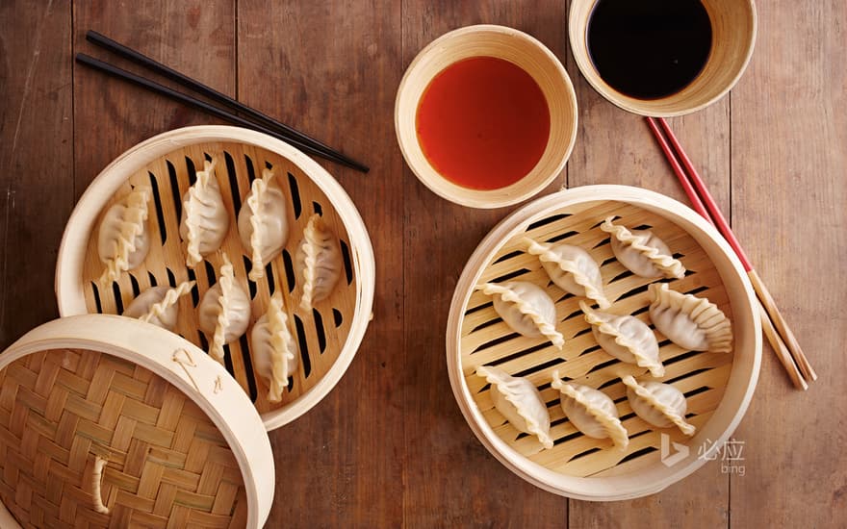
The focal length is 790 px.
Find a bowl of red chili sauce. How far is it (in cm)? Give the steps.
Location: (485, 115)
Edges: (410, 65), (562, 167)
Apparent size = sqrt((562 - 410)**2 + (167 - 65)**2) = 183 px
Actual size ~ 13.1 cm
Distance = focal length * actual size / apparent size = 790 * 13.1 / 183 = 56.6 cm
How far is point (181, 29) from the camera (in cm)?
63.1
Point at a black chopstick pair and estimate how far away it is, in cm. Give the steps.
Location: (212, 93)
Edges: (79, 53), (368, 168)
Apparent size = sqrt((368 - 79)**2 + (168 - 53)**2) = 311 px
Actual size ~ 24.5 cm
Distance = focal length * actual size / apparent size = 790 * 24.5 / 311 = 62.2 cm
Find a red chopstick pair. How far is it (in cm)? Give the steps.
Location: (718, 219)
Edges: (654, 117), (807, 389)
Apparent size = sqrt((807 - 654)**2 + (389 - 117)**2) = 312 px
Actual size ~ 24.4 cm
Distance = focal length * actual size / apparent size = 790 * 24.4 / 312 = 61.8 cm
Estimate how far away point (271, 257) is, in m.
0.587
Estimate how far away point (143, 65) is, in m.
0.629
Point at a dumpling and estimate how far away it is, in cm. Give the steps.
Location: (263, 223)
Edges: (259, 279), (267, 168)
Apparent size = sqrt((267 - 259)**2 + (279 - 168)**2) = 111 px
Actual size ~ 8.0 cm
Distance = focal length * actual size / apparent size = 790 * 8.0 / 111 = 56.9 cm
